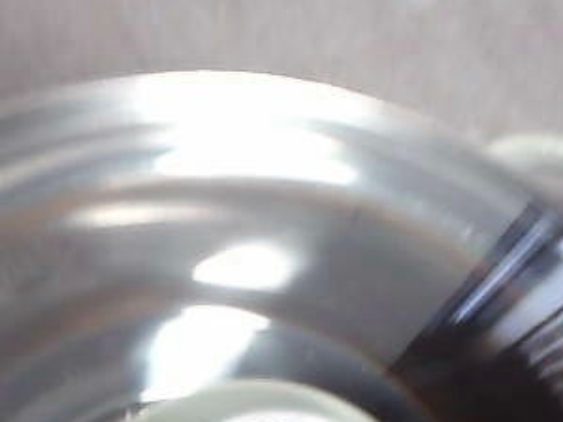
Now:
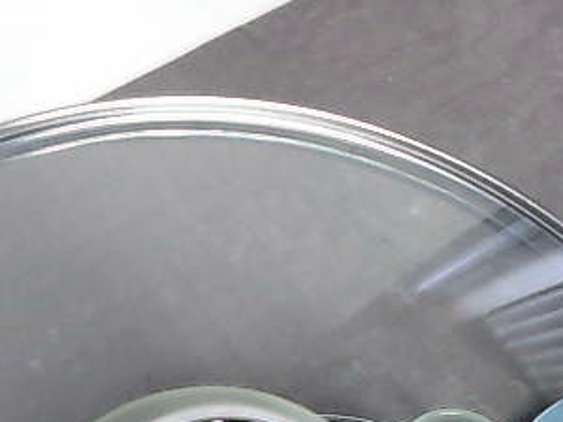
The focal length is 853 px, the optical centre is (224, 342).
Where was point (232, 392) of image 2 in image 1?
moved
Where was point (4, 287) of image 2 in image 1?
out of view
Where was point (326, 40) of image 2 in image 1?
out of view
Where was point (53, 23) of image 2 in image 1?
out of view
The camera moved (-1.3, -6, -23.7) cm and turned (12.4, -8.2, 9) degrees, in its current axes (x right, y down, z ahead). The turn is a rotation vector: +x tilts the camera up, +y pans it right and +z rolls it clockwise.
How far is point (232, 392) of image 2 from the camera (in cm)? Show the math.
Match in image 1: it moved, so can't triangulate
Estimated depth ≈ 12.0 cm
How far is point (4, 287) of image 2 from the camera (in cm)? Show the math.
Match in image 1: out of view, so can't triangulate
Estimated depth ≈ 53.8 cm
